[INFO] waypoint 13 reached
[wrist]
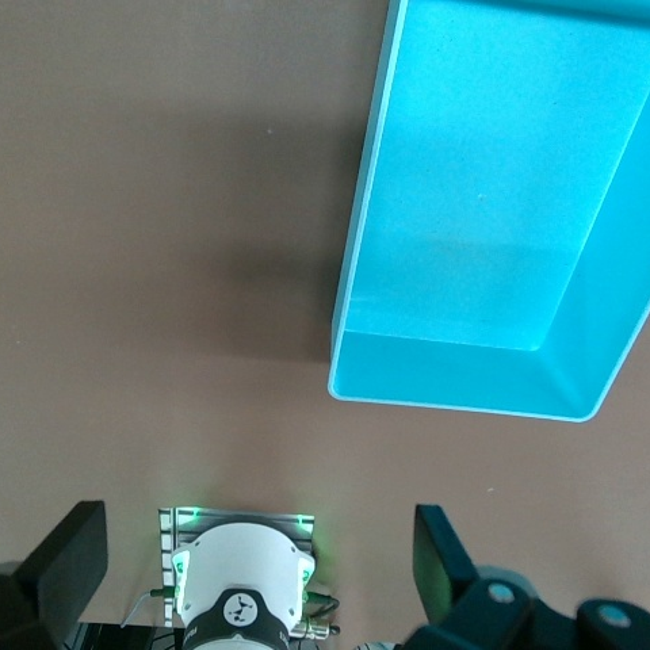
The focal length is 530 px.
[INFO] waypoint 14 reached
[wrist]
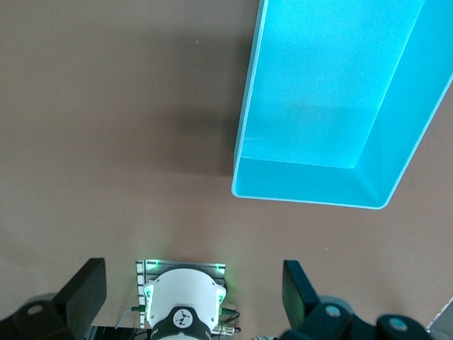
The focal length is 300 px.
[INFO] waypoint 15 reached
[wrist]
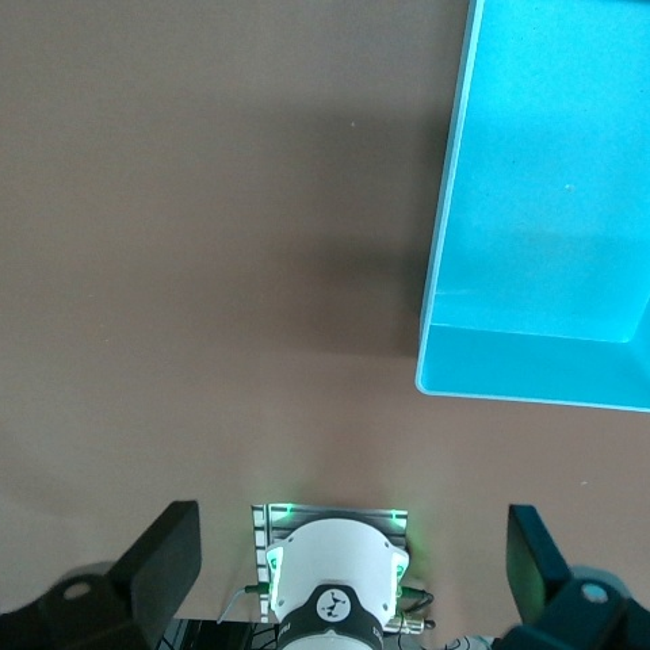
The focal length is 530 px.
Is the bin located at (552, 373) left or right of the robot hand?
right
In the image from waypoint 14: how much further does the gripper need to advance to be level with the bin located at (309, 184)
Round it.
32 centimeters
